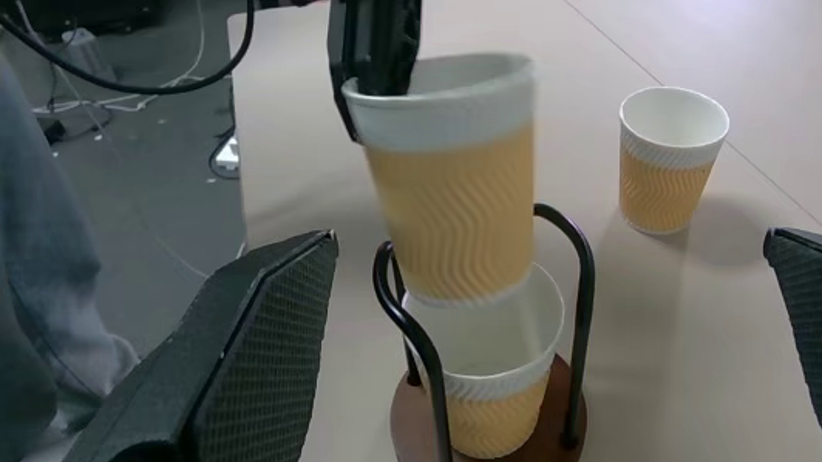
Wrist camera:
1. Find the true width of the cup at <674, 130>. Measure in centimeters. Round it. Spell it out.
Six centimetres.
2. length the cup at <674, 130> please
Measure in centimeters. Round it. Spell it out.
Ten centimetres.
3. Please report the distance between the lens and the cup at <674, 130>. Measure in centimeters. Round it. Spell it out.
Forty-three centimetres.
